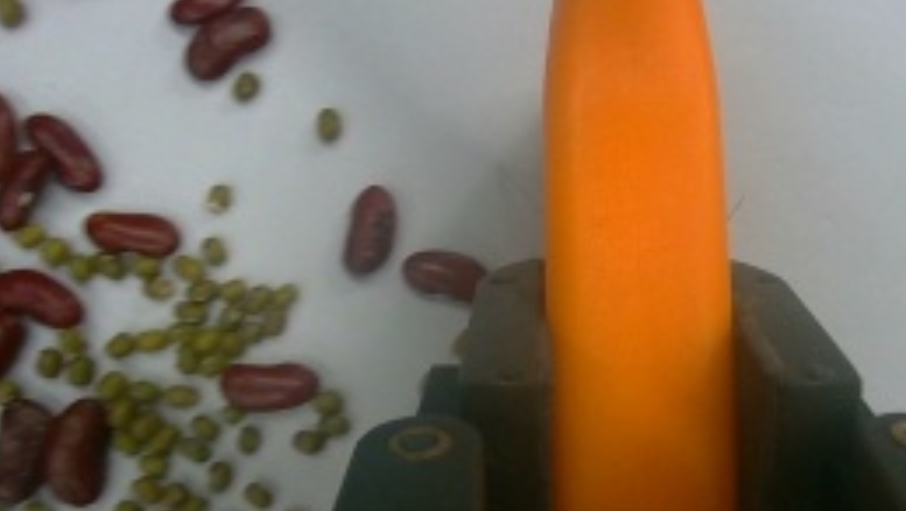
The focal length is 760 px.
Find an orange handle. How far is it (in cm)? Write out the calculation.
Position in the image: (634, 239)
Edge pixels: (554, 334), (729, 330)
Size in pixels = sqrt((729 - 554)^2 + (334 - 330)^2) = 175 px
Real size ≈ 1.9 cm
Distance = focal length * real size / size in pixels = 760 * 1.9 / 175 = 8.3 cm
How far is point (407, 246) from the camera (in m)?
0.148
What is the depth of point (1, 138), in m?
0.131
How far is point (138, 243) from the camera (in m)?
0.135
